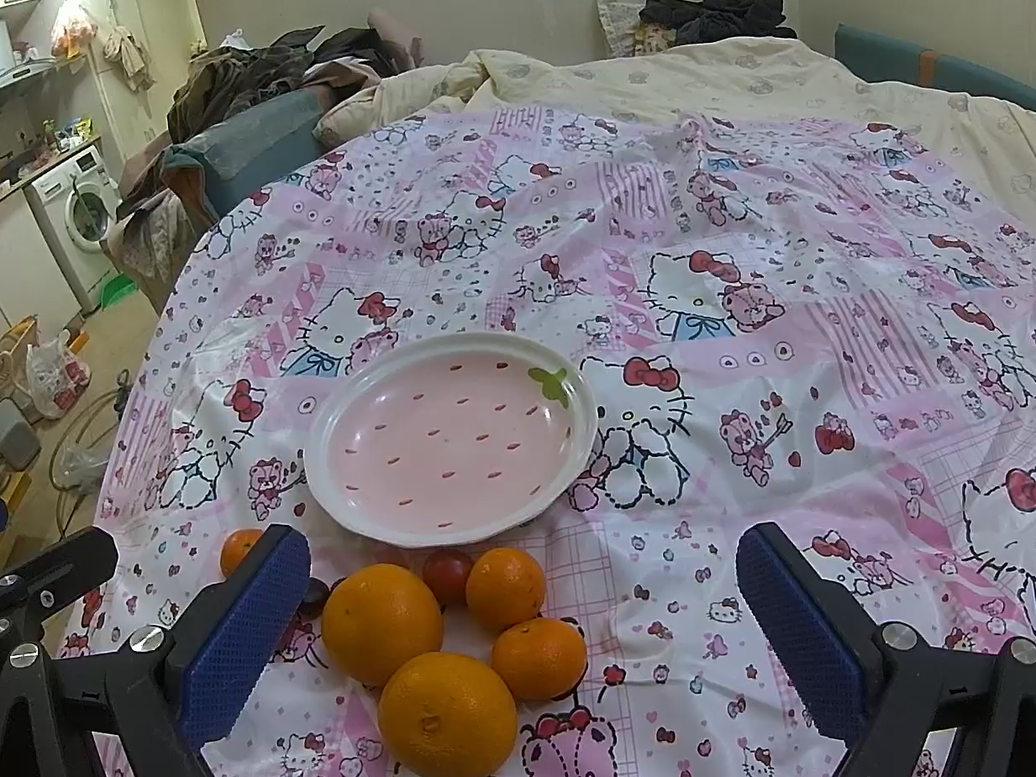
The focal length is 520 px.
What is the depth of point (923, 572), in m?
0.214
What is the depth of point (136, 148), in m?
2.159
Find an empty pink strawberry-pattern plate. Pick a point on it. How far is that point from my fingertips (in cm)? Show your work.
Where the fingertips would meet: pixel (528, 525), depth ≈ 12.9 cm
Empty pink strawberry-pattern plate: pixel (453, 441), depth ≈ 36.4 cm
Ahead = object depth - fingertip depth = 36.4 - 12.9 = 23.5 cm
Right of the fingertips ≈ -5.1 cm
Down from the fingertips ≈ 0.5 cm
Total distance = sqrt(ahead^2 + right^2 + down^2) = sqrt(23.5^2 + (-5.1)^2 + 0.5^2) = 24.1 cm
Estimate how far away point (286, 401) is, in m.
0.389
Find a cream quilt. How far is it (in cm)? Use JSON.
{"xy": [797, 76], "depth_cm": 94.1}
